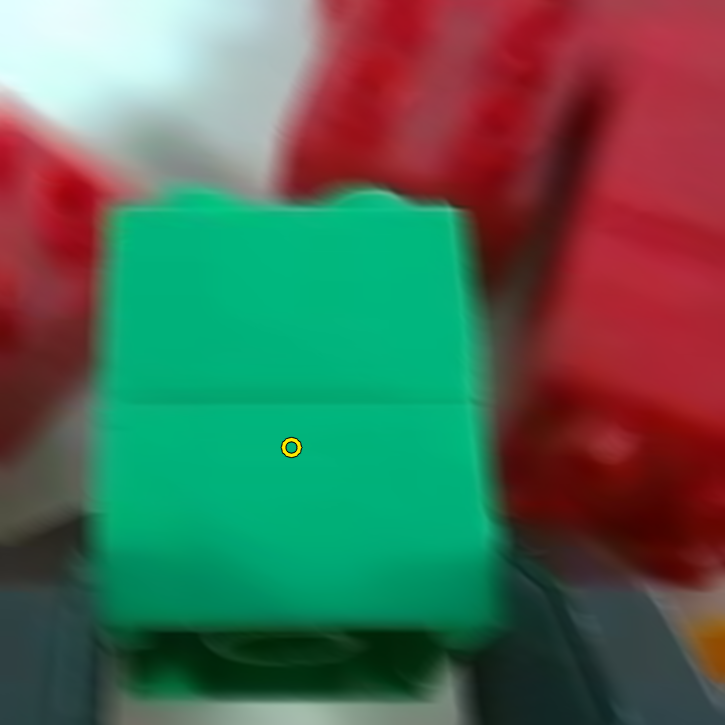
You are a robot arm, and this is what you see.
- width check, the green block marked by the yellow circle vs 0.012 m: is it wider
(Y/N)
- Y
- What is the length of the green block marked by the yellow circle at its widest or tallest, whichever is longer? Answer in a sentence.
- Measured along its longest side, the green block marked by the yellow circle is about 0.043 m.
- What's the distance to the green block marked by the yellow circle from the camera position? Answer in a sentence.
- The distance between the lens and the green block marked by the yellow circle is 0.088 m.
